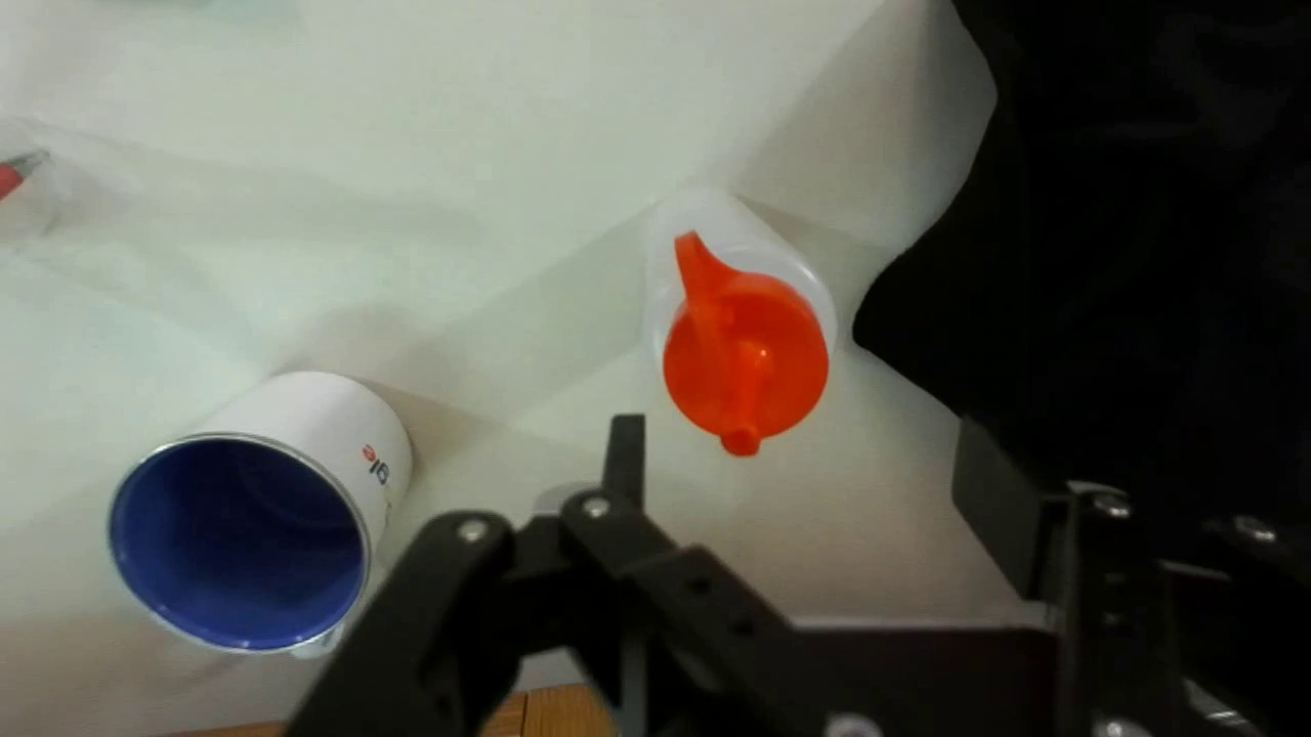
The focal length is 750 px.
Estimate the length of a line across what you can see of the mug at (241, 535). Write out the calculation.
True span ≈ 12.0 cm
Edge pixels: (199, 642), (308, 372)
Apparent span = √((308 − 199)² + (642 − 372)²) = 291 px
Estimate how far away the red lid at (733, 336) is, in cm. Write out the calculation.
True span ≈ 4.1 cm
Edge pixels: (677, 405), (779, 281)
Apparent span = √((779 − 677)² + (405 − 281)²) = 161 px
Distance from the camera = focal length × true span ÷ apparent span = 750 × 4.1 ÷ 161 = 19.1 cm
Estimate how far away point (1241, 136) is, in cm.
28.4
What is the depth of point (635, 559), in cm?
10.4
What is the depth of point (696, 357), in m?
0.187
